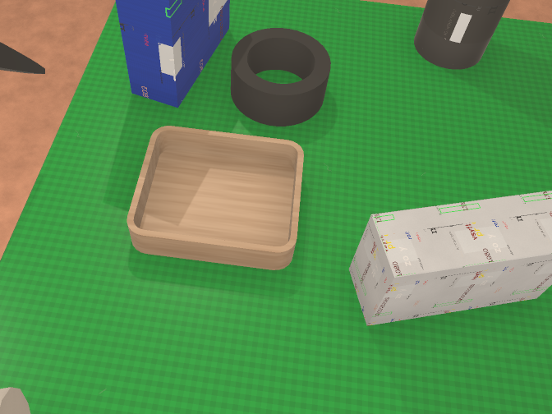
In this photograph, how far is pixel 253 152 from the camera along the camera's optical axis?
22.91 inches

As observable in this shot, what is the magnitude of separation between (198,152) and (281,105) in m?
0.10

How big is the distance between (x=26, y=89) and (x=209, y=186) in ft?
3.98

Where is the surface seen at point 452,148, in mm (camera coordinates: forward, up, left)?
(628, 65, -196)

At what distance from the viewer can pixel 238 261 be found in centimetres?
51.4

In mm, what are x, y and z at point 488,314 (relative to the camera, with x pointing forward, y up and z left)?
(515, -98, -193)

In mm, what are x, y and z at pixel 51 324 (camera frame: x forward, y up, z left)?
(472, -102, 195)

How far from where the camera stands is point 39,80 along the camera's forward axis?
61.84 inches

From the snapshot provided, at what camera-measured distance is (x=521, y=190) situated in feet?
1.97

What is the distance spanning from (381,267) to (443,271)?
4.7 centimetres

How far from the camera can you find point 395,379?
47.3 cm

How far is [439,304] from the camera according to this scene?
1.603 ft

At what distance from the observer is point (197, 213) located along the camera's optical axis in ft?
1.79

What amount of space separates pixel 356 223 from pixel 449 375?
0.16 meters

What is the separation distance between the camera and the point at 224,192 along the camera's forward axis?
1.848 ft

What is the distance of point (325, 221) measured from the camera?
0.56 meters

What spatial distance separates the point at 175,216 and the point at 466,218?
26.7 cm
